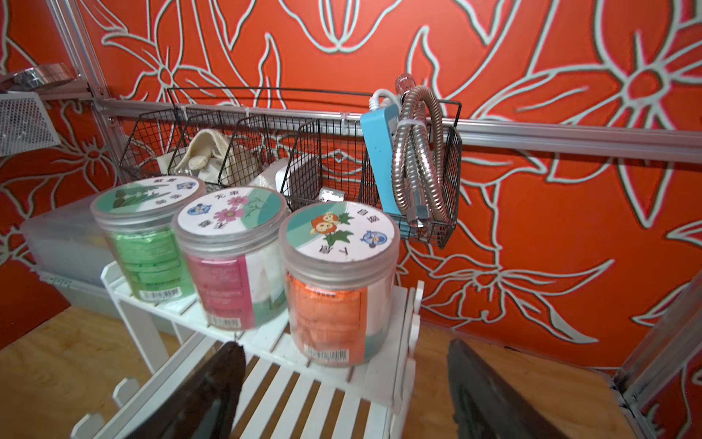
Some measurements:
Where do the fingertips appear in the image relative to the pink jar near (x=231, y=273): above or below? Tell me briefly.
In the image, the fingertips are below the pink jar near (x=231, y=273).
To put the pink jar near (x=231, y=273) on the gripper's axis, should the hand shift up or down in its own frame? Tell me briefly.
Move the gripper down.
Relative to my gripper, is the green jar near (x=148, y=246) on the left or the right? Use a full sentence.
In the photo, the green jar near (x=148, y=246) is found to the left of the gripper.
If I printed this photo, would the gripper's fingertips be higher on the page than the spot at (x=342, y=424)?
Yes.
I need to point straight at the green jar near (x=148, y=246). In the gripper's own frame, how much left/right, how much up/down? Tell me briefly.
Shift 0.161 meters to the left and 0.024 meters down.
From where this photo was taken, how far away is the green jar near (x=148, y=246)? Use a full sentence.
Along the camera's viewing axis, the green jar near (x=148, y=246) is 0.201 meters out.
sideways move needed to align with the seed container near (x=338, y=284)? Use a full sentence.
The lateral move that lines the hand up with the seed container near (x=338, y=284) is 0.004 meters to the left.
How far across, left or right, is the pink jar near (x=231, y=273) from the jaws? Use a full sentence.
The off-center distance of the pink jar near (x=231, y=273) from the gripper centerline is 0.081 meters to the left.
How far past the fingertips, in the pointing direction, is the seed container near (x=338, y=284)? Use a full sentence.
Ignoring sideways offset, the seed container near (x=338, y=284) is ahead of the fingertips along the tool axis by 0.048 meters.
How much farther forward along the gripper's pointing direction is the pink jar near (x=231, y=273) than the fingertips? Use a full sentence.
Counting only the direction the gripper points, the pink jar near (x=231, y=273) is ahead of the jaw tips by 0.076 meters.
